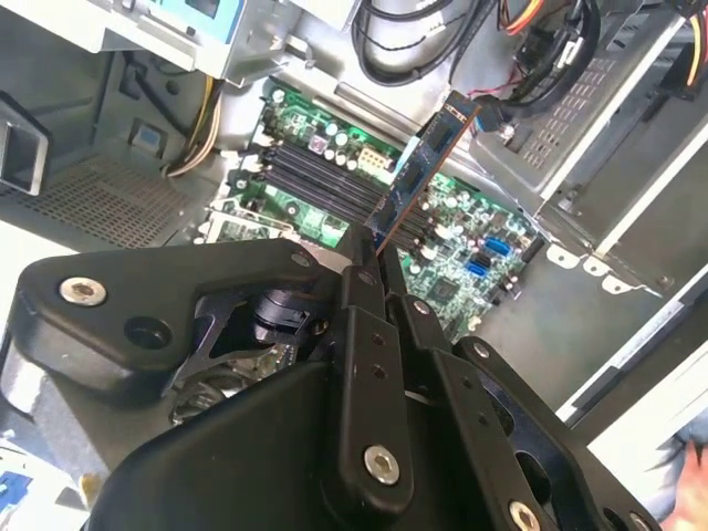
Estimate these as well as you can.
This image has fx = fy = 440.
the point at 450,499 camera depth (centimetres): 7.0
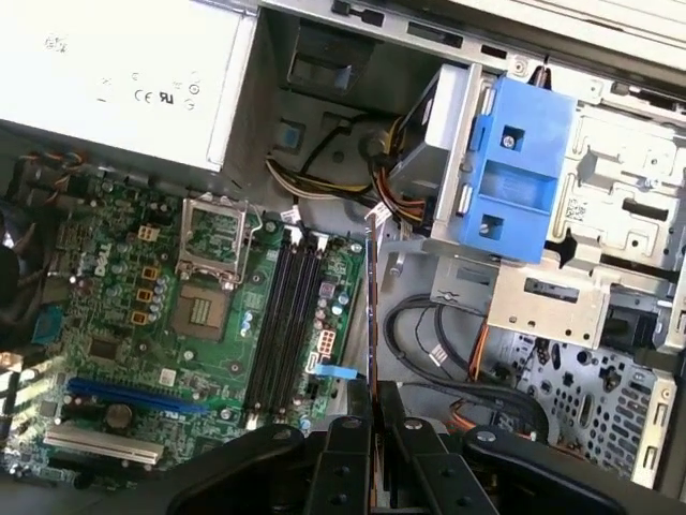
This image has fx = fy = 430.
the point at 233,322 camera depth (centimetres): 34.6
